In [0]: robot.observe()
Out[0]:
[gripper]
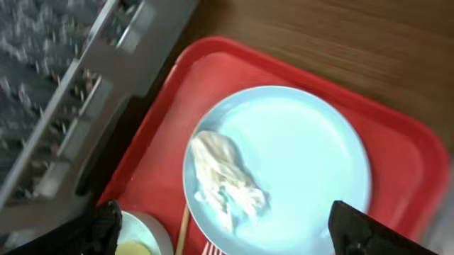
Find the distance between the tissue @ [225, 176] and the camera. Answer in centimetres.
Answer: About 25.2 centimeters
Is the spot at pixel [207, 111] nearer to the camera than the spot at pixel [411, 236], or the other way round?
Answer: The spot at pixel [411, 236]
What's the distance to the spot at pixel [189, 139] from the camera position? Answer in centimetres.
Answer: About 28.3 centimeters
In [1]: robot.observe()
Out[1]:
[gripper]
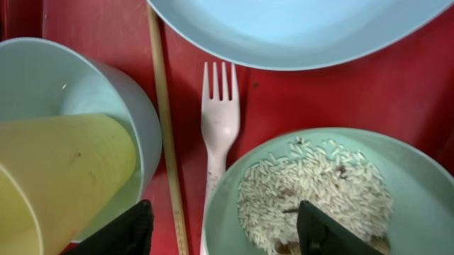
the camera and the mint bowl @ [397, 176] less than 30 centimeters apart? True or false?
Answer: True
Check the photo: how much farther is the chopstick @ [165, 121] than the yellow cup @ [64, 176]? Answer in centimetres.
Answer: About 5.7 centimeters
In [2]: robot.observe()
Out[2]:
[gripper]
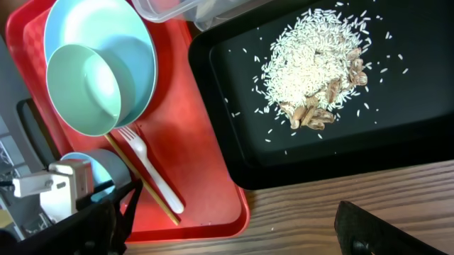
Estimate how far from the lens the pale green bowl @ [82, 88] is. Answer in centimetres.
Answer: About 34.0 centimeters
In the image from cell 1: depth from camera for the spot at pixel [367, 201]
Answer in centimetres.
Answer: About 13.6 centimeters
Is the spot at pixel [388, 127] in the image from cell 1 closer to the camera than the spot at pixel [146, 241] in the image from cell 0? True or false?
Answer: True
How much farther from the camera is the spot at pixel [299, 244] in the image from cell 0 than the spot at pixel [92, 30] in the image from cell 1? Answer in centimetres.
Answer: 7.3 centimeters
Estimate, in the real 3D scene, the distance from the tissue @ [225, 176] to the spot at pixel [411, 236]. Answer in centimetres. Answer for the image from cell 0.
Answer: About 17.7 centimeters
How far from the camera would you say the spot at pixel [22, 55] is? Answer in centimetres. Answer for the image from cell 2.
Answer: About 36.6 centimeters
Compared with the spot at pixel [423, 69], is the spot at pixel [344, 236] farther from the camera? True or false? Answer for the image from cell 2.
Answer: False
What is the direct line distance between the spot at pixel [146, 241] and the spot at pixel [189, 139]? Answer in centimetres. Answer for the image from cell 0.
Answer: About 13.3 centimeters
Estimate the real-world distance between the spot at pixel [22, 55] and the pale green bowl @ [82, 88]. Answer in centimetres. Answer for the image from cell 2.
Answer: About 13.0 centimeters
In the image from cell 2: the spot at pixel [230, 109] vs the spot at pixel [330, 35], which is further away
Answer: The spot at pixel [230, 109]
